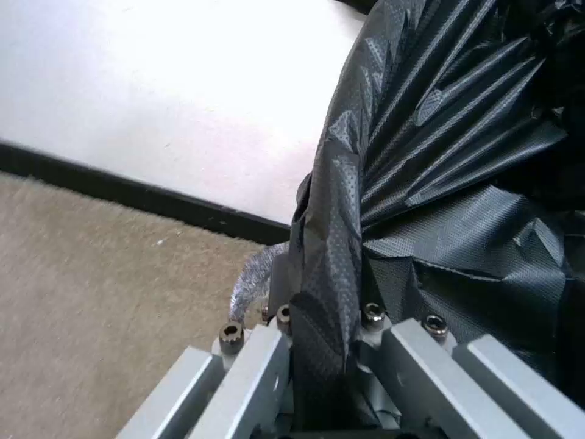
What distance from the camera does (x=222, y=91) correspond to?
46.7 cm

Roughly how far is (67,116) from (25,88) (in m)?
0.054

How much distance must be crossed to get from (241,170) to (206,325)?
21.7 cm

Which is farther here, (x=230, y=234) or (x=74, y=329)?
(x=230, y=234)

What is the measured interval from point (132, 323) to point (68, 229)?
0.180 meters

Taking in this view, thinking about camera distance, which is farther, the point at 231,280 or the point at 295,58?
the point at 231,280

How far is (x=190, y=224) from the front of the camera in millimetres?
607

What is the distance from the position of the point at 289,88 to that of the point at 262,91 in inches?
1.68

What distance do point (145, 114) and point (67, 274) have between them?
0.762 ft

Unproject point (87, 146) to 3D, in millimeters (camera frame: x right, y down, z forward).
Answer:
(-349, -99, 503)

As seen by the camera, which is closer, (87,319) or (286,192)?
(87,319)

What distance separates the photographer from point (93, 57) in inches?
16.74

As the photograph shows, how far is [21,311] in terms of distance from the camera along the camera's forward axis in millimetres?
430

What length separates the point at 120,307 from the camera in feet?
1.575

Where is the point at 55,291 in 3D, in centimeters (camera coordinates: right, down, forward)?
(-36.8, 8.0, 45.8)

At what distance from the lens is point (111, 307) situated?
47.6 cm

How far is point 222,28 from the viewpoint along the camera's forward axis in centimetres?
41.7

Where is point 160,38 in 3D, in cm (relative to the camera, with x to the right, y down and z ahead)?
(-18.6, -19.7, 41.9)

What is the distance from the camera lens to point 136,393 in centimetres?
43.0

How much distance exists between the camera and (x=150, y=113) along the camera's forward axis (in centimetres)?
48.1

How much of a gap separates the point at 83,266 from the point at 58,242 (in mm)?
54
